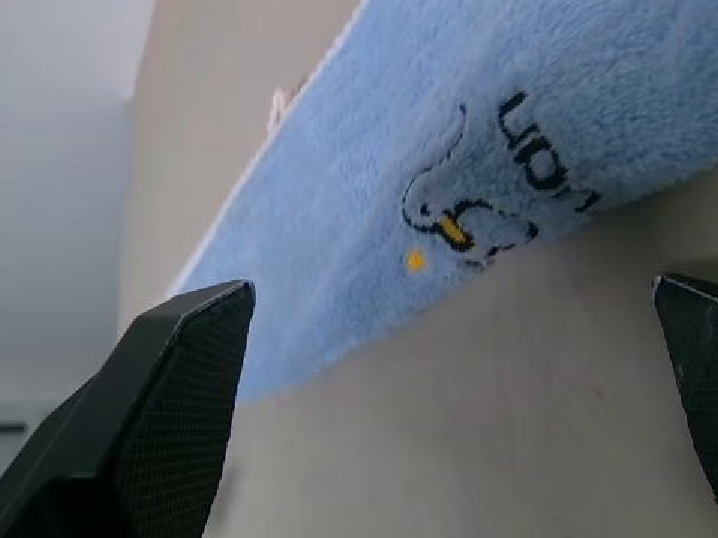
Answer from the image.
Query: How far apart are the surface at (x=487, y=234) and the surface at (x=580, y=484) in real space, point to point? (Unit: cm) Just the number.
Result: 4.7
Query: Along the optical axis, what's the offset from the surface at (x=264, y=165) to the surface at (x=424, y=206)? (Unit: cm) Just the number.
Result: -8.3
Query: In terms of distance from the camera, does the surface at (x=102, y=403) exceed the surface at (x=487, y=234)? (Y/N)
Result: N
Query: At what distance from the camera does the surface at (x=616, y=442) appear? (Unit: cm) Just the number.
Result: 9.5
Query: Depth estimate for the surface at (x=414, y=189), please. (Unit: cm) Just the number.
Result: 12.2
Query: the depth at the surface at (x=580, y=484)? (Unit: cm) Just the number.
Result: 10.0
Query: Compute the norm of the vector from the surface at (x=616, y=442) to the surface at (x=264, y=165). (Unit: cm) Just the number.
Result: 14.6
